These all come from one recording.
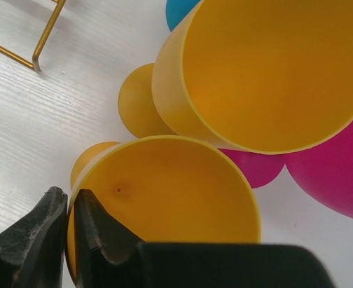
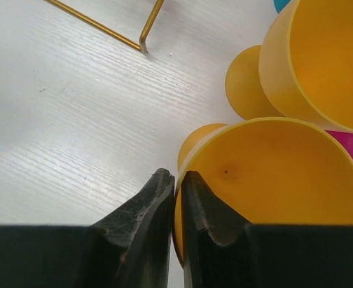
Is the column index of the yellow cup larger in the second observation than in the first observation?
Yes.
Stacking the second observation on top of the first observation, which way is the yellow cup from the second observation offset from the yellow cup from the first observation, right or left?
Right.
